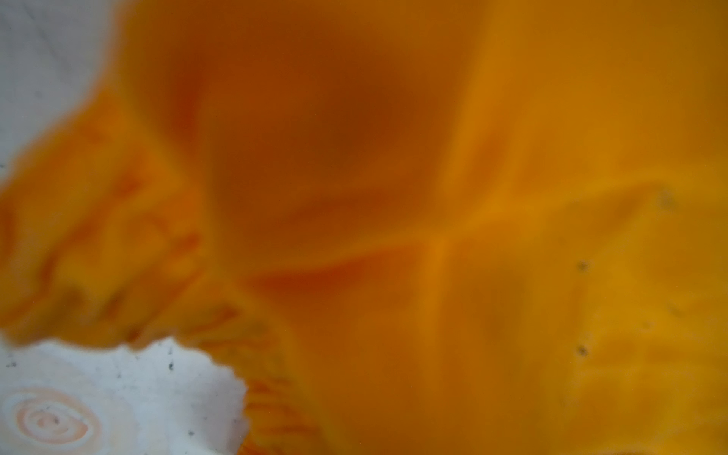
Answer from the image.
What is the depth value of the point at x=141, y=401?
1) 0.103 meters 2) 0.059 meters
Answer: 1)
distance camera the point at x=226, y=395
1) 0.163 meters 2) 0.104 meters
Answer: 2)
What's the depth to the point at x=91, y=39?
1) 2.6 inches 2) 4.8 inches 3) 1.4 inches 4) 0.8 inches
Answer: 1)
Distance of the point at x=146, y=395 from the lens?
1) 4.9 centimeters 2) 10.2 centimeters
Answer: 2)
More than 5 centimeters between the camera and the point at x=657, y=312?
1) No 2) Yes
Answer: 2)
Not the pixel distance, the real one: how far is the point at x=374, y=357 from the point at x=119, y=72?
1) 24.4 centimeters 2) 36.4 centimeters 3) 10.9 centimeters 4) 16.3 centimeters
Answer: 3)
